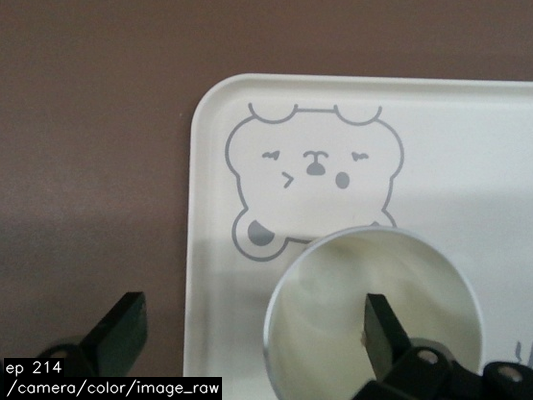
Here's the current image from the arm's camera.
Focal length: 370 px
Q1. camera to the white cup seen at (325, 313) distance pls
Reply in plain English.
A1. Roughly 20.7 centimeters from the viewpoint.

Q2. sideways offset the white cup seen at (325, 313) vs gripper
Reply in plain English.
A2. 3.7 centimeters to the right.

